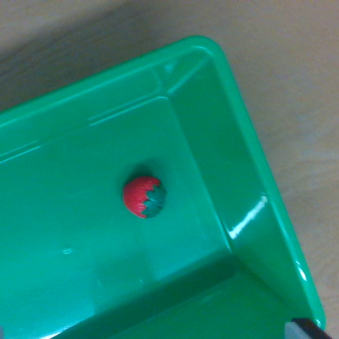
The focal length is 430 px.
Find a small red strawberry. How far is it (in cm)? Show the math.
Location: (144, 197)
Opposite edges: (123, 196), (164, 196)
Size in the image = 164 − 123 = 41 px
True size ≈ 2.9 cm
Distance from the camera = focal length × true size ÷ size in the image = 430 × 2.9 ÷ 41 = 30.4 cm
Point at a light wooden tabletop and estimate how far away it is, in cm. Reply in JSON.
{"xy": [313, 78], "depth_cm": 31.1}
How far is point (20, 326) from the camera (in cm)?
13.2
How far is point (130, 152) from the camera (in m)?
0.307
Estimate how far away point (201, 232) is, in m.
0.311
